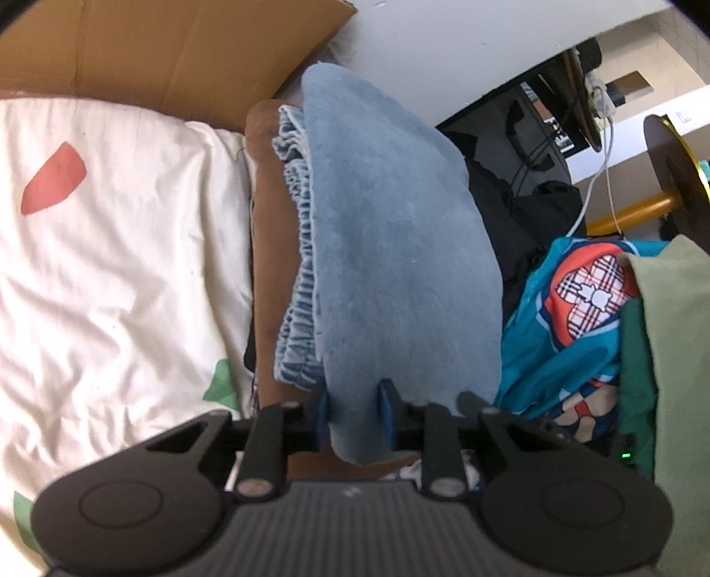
Point (x=82, y=214) sits 19 cm from the camera.
As the crow flies, point (x=82, y=214) to point (x=89, y=440) is 18 cm.
From the lens, point (x=127, y=296) is about 22 cm away.
A string stretched from point (x=212, y=389) to point (x=594, y=407) would measure 40 cm.
As for point (x=89, y=440) and point (x=434, y=464), the farther away is point (x=89, y=440).
Point (x=127, y=296) lies at a distance from point (x=434, y=464) of about 26 cm.
Point (x=212, y=389) appears at a camera distance of 24 cm.
